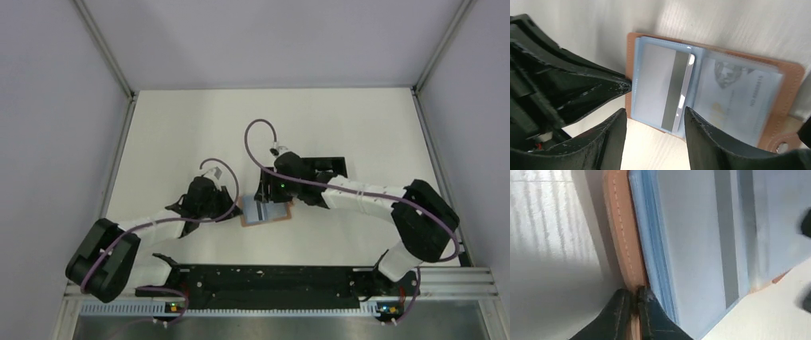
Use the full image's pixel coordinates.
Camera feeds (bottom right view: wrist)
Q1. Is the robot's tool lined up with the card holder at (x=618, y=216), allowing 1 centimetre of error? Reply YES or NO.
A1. NO

